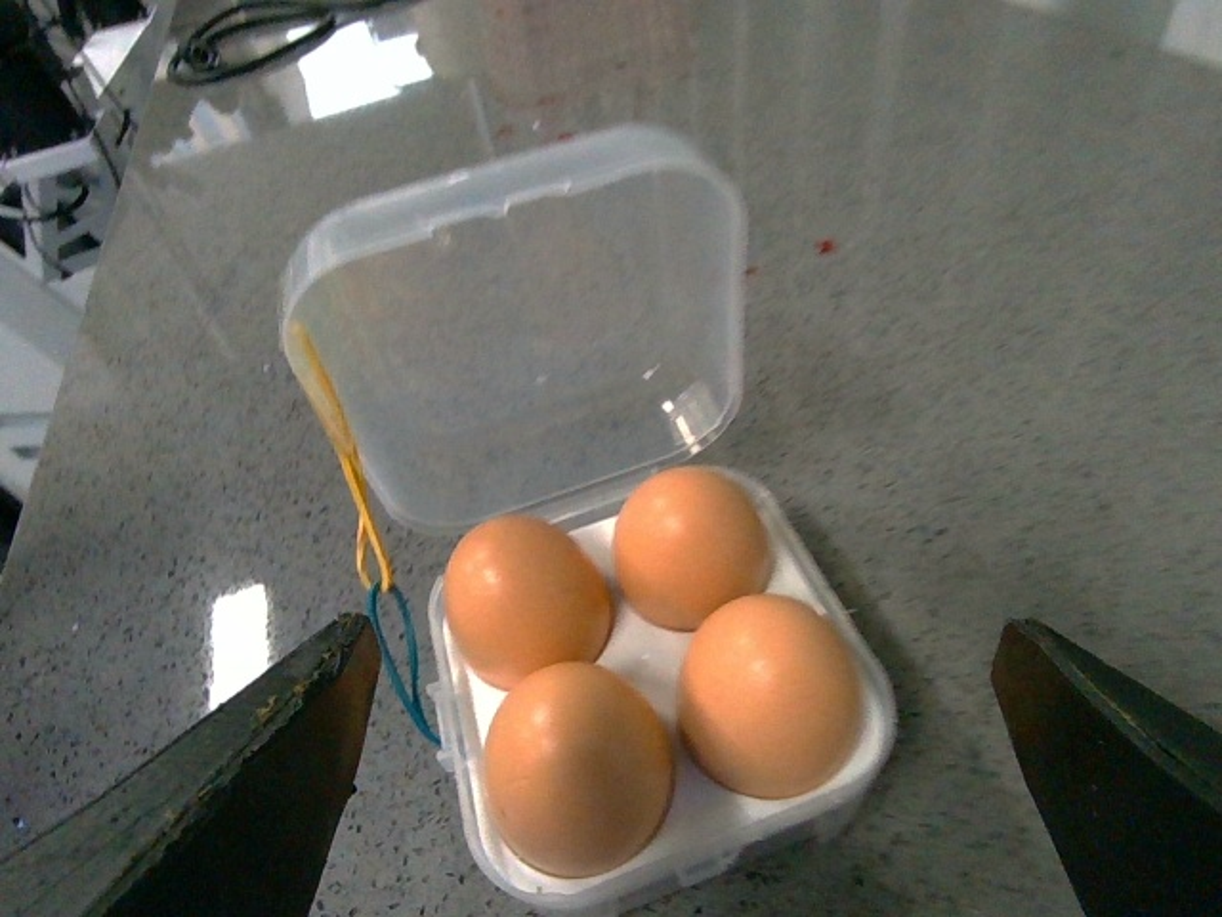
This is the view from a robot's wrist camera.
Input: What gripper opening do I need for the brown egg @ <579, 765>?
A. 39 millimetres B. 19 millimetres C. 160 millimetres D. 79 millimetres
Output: A
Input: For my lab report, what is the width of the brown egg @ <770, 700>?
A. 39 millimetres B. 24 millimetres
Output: A
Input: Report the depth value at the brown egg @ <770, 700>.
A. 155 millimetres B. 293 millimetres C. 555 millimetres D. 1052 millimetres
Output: A
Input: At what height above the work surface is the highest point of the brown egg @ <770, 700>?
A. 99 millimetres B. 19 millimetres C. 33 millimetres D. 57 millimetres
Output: D
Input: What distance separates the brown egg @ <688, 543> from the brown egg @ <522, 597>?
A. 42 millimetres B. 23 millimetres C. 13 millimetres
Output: A
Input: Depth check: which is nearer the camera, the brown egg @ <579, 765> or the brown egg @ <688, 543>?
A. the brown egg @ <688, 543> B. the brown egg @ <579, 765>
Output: B
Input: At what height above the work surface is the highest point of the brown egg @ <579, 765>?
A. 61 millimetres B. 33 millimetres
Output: A
